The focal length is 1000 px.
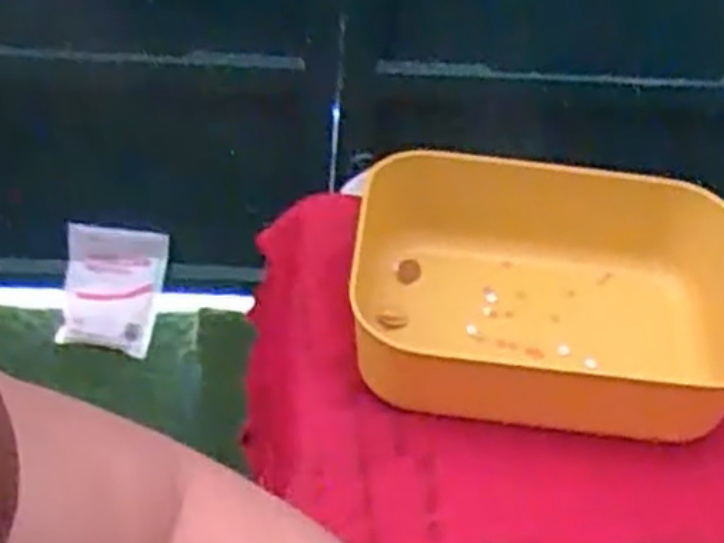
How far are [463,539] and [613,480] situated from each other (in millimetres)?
77

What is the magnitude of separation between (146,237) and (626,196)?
1182mm

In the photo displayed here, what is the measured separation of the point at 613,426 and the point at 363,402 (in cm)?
11.8

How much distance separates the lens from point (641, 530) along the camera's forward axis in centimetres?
44.0

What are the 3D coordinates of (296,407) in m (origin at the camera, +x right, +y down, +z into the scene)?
(-0.032, 0.067, 0.494)

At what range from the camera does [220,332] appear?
1665 mm

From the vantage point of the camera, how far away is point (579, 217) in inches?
21.20

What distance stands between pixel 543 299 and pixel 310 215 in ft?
0.462

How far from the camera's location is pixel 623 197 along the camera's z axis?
52.6cm

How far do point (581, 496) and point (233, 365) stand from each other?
47.51 inches

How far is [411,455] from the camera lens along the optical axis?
461 mm

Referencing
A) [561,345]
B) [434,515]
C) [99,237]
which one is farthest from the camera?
[99,237]

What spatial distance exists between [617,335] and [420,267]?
110 millimetres

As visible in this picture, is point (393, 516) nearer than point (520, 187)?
Yes

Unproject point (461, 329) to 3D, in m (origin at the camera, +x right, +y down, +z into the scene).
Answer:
(0.052, 0.030, 0.519)

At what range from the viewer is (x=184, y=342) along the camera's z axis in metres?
1.624

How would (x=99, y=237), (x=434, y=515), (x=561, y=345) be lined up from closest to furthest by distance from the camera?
(x=434, y=515) < (x=561, y=345) < (x=99, y=237)

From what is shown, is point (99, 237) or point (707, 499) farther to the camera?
point (99, 237)

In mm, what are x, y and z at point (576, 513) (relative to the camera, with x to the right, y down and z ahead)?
(95, 107, 441)

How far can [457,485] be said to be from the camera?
0.448 meters

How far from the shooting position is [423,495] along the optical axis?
1.464ft

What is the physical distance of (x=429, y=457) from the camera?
1.508ft
